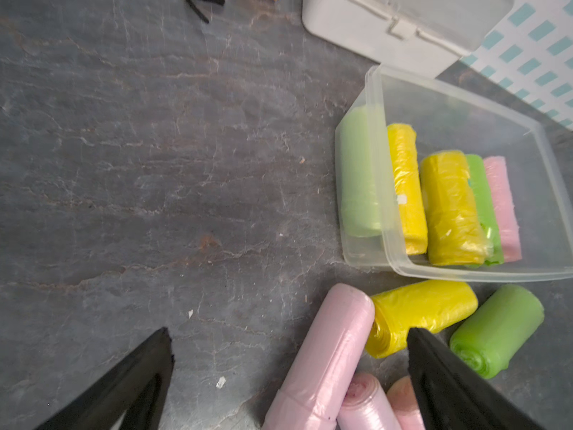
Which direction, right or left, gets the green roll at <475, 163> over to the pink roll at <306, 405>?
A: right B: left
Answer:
B
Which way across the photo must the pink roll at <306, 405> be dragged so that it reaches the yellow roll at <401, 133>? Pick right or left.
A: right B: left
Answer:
A
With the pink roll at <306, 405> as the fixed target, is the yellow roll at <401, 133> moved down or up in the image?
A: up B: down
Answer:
B
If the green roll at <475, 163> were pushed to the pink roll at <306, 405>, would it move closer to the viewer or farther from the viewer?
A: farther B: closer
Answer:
B
